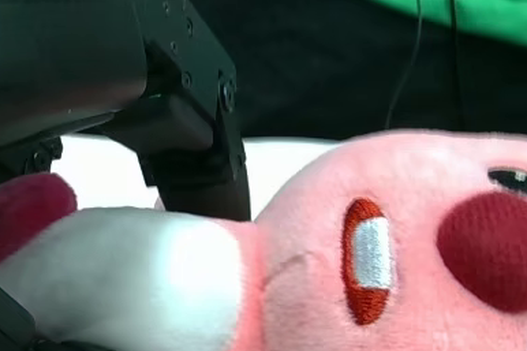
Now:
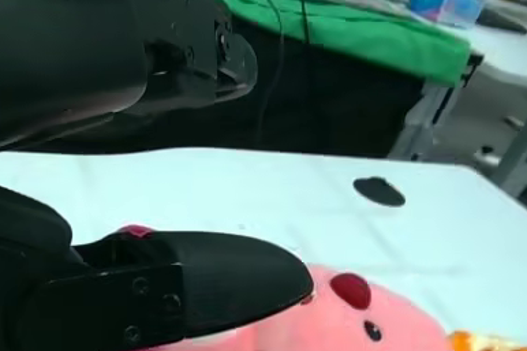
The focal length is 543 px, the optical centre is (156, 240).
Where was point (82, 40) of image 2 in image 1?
on the gripper
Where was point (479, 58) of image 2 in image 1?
out of view
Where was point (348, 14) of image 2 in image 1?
out of view
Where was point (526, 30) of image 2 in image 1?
out of view
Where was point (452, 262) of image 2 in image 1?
out of view
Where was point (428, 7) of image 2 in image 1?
out of view
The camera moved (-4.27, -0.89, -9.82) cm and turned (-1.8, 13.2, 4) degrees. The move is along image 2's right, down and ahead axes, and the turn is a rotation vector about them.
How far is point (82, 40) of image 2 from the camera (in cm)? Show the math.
Same point in image 1: it moves with the camera, so can't triangulate
Depth ≈ 7.5 cm
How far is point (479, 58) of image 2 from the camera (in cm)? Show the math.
Same point in image 1: out of view, so can't triangulate
Depth ≈ 98.1 cm
